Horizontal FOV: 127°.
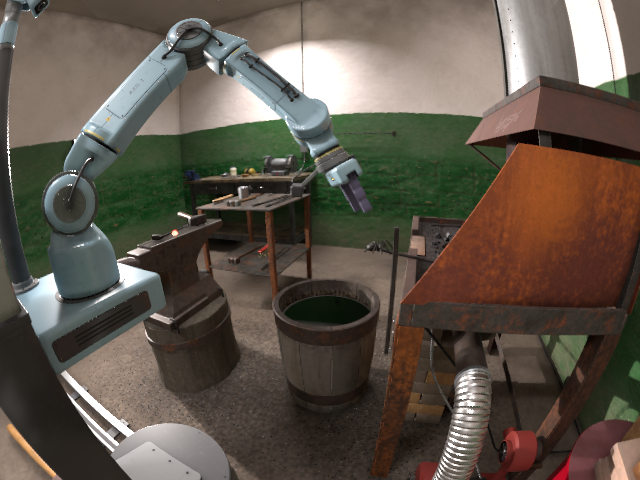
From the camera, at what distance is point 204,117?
358.1 centimetres

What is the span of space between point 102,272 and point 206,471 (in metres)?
0.666

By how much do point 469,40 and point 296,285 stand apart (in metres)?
3.036

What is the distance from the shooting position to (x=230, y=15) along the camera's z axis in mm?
2859

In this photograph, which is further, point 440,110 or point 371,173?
point 371,173

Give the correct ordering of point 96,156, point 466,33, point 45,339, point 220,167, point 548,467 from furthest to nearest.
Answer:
point 220,167
point 466,33
point 548,467
point 96,156
point 45,339

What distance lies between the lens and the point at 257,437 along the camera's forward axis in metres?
1.008

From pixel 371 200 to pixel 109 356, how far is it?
9.414 feet

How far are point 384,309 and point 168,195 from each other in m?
3.385

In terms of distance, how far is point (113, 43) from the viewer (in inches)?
91.62

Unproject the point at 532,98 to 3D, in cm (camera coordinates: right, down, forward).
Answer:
(49.2, -32.8, 48.6)

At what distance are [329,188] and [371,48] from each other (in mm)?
1699

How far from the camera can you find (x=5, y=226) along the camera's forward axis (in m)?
0.351

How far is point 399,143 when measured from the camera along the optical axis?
2886mm

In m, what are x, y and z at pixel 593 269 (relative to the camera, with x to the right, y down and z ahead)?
(0.610, 0.066, 0.437)

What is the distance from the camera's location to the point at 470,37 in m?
2.255

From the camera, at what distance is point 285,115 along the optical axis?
0.527m

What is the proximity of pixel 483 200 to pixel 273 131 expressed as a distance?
3222 millimetres

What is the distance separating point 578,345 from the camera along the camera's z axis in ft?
3.278

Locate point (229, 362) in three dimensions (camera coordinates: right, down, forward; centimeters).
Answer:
(-48.9, 66.2, 141.5)

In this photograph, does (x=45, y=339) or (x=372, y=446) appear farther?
(x=372, y=446)

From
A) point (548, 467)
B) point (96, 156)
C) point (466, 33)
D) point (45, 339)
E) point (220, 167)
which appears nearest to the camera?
point (45, 339)
